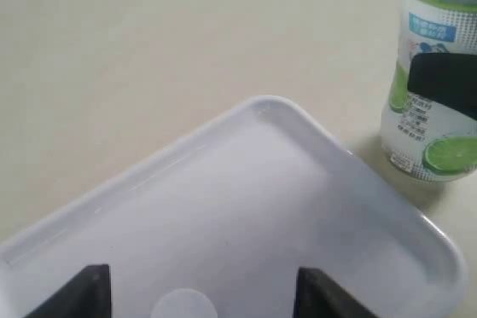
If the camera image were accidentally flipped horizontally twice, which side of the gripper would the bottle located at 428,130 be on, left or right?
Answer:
right
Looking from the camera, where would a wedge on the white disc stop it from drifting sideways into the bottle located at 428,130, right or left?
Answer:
right
